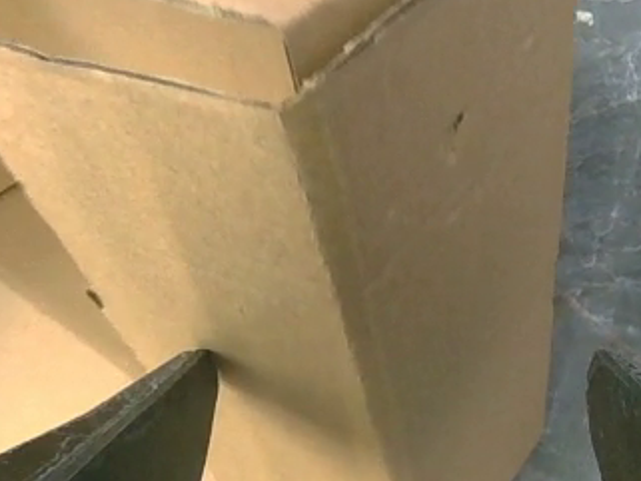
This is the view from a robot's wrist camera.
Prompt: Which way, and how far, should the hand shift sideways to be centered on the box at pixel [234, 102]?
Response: Left: 1.8 centimetres

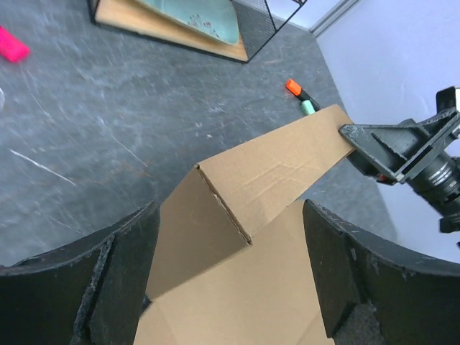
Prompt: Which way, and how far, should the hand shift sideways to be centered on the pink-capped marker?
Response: Left: 23.9 centimetres

